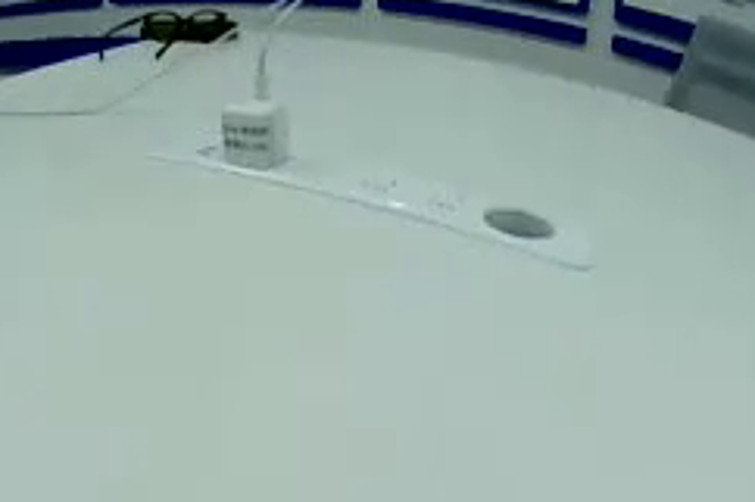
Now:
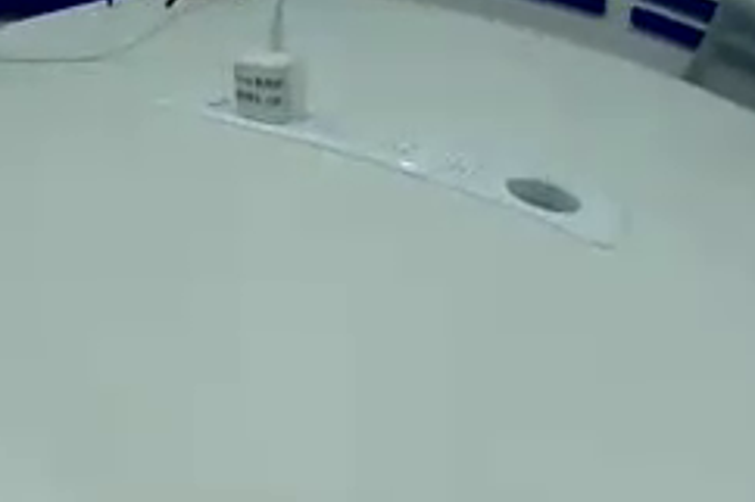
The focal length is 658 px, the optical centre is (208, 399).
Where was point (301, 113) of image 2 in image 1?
[285, 158]
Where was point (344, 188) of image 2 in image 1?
[328, 226]
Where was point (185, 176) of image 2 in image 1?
[178, 220]
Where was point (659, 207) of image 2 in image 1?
[634, 228]
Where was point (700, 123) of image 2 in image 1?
[677, 145]
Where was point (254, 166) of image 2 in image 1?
[242, 209]
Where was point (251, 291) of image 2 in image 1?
[241, 324]
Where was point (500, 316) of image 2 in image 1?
[477, 337]
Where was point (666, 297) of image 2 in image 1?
[639, 312]
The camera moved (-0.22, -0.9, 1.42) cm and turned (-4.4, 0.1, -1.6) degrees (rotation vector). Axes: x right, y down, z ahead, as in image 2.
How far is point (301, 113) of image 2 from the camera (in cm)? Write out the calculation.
Same point in image 1: (285, 158)
Lens distortion: too large to triangulate
Depth by eye ≈ 37.3 cm
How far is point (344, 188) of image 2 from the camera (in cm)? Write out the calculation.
Same point in image 1: (328, 226)
Lens distortion: too large to triangulate
Depth by eye ≈ 30.2 cm
